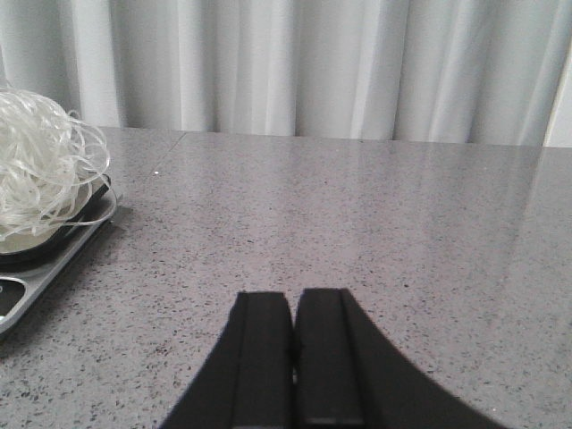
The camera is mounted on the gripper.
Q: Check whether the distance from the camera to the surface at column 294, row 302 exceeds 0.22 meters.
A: yes
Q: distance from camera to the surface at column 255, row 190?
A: 46.7 centimeters
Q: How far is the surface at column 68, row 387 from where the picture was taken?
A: 21.4 centimeters
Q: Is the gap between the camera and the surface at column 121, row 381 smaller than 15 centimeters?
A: no
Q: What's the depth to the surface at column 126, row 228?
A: 37.2 centimeters
